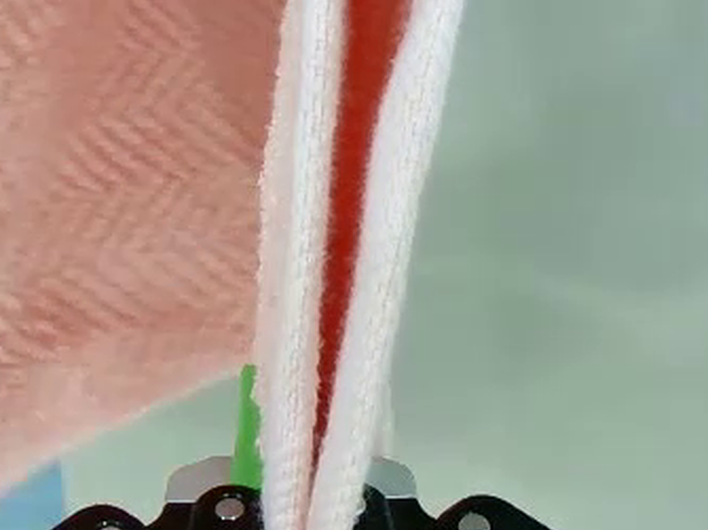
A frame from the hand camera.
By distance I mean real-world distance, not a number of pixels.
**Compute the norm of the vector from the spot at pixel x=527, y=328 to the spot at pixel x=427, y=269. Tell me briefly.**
Roughly 8.7 centimetres.

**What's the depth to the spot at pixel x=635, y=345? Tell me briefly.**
Its depth is about 55.0 centimetres.

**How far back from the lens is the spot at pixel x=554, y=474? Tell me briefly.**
Estimated at 58.8 centimetres.

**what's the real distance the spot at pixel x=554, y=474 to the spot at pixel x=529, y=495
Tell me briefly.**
My estimate is 2.7 centimetres.

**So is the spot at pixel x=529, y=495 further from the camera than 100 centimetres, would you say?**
No.

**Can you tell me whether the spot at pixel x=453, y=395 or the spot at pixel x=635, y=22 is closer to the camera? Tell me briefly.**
I'd say the spot at pixel x=635, y=22.

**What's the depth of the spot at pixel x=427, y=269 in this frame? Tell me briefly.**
About 54.6 centimetres from the camera.

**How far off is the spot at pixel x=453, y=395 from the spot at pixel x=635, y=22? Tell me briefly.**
Looks like 30.1 centimetres.

